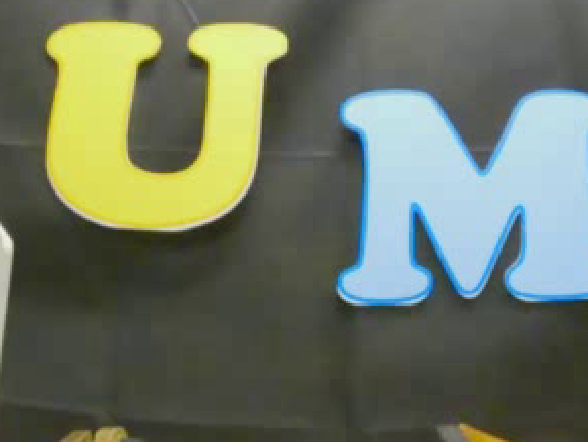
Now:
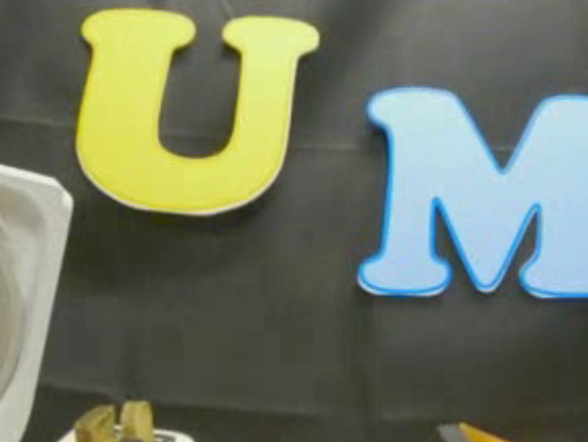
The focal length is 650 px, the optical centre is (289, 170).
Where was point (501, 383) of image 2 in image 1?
[488, 390]
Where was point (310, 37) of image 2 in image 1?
[278, 43]
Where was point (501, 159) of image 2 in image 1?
[481, 160]
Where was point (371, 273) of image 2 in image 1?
[350, 283]
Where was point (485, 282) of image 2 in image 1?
[468, 287]
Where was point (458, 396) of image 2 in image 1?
[445, 404]
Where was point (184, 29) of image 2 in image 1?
[149, 41]
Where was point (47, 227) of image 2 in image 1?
out of view
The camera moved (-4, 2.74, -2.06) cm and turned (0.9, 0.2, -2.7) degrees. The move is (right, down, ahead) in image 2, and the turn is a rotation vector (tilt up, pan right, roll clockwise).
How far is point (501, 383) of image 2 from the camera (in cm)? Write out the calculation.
Same point in image 1: (488, 390)
Lens distortion: too large to triangulate
Depth ≈ 79.5 cm
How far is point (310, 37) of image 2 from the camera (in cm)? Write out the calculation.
Same point in image 1: (278, 43)
Lens distortion: too large to triangulate
Depth ≈ 90.5 cm
